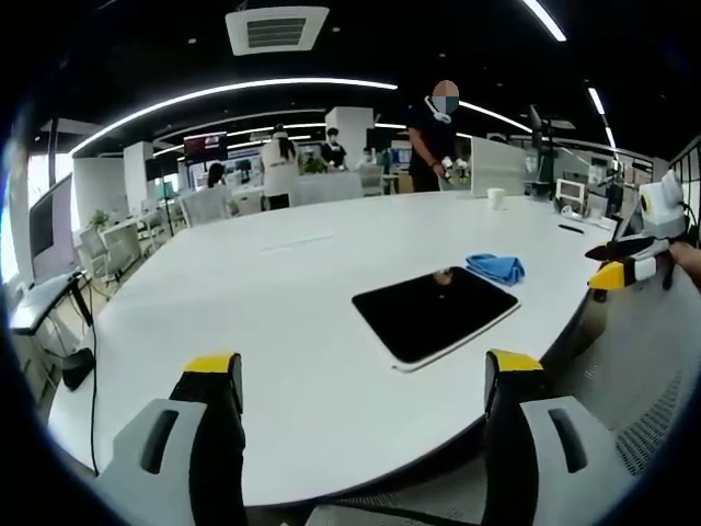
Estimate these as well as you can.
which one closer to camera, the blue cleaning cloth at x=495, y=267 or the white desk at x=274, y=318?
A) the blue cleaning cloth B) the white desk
B
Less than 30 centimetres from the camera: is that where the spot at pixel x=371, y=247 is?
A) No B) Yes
A
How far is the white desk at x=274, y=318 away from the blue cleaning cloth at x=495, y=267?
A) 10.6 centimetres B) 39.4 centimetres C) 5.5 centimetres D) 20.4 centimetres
B
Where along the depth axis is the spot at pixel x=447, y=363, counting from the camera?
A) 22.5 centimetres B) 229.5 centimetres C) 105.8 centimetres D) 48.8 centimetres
A
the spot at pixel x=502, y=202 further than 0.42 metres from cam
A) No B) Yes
B
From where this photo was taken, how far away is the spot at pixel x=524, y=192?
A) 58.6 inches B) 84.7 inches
A
